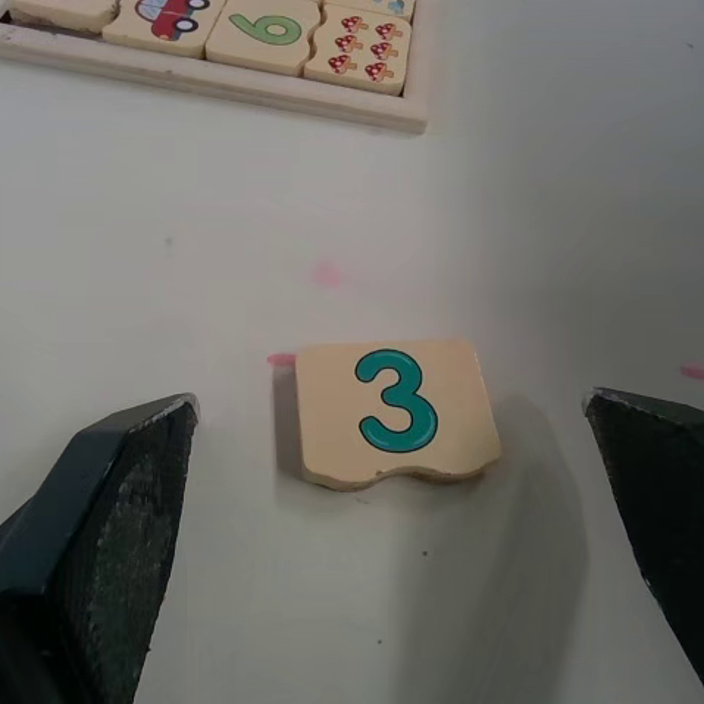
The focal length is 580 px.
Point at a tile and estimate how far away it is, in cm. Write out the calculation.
Position in the image: (390, 409)
Opposite edges: (300, 420), (488, 404)
Size in pixels = sqrt((488 - 300)^2 + (420 - 404)^2) = 189 px
True size: about 3.5 cm
Depth = focal length * true size / size in pixels = 580 * 3.5 / 189 = 10.7 cm
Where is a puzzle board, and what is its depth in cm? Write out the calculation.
Position in the image: (131, 49)
Opposite edges: (49, 65), (431, 65)
Size in pixels = 431 - 49 = 382 px
True size: about 10.5 cm
Depth = focal length * true size / size in pixels = 580 * 10.5 / 382 = 15.9 cm
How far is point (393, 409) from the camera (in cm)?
10.6
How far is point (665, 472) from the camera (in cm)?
7.8
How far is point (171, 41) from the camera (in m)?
0.155
